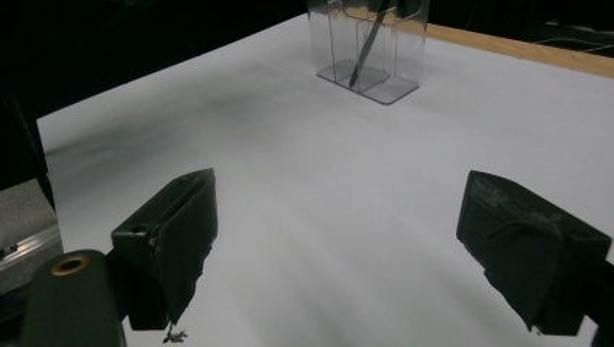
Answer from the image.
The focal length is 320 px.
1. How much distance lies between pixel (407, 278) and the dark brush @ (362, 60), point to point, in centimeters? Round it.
Close to 23 centimeters.
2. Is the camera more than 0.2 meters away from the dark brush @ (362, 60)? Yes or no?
yes
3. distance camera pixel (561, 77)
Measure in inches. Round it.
Roughly 13 inches.
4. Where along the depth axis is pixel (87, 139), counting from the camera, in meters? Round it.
It's about 0.38 meters away.
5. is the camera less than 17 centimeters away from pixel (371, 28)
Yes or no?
no
